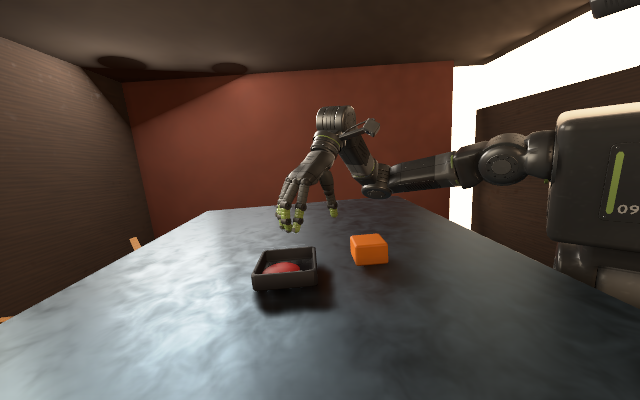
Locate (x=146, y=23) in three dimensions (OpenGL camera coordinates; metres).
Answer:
(-1.064, 1.083, -1.467)

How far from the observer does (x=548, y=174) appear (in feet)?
1.516

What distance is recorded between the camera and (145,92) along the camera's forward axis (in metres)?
2.463

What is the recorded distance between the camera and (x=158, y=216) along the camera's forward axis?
2705 millimetres

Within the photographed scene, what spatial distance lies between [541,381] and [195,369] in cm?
39.8

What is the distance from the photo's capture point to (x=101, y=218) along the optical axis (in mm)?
2086

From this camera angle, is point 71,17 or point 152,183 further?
point 152,183

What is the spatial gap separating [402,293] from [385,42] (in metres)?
2.174

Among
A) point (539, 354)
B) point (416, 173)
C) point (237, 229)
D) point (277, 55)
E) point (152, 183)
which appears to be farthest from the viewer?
point (152, 183)

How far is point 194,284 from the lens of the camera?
0.516m

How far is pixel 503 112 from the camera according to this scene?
236.7 cm

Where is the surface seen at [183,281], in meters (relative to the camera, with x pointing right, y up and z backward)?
(-0.304, -0.182, -0.533)

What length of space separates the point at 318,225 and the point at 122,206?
2402 millimetres

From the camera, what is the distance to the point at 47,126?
171.3 cm

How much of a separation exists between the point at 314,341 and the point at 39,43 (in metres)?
2.575

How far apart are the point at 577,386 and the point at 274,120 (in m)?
2.651

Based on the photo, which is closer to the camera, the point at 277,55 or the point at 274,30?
the point at 274,30

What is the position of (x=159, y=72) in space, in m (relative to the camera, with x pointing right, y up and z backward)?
(-1.509, 1.199, -2.248)

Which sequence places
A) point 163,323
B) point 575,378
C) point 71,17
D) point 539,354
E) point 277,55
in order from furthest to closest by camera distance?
1. point 277,55
2. point 71,17
3. point 163,323
4. point 539,354
5. point 575,378

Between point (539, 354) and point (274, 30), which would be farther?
point (274, 30)

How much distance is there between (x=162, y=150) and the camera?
2575mm

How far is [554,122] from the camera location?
1.886 meters

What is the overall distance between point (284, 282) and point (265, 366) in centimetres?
17.2
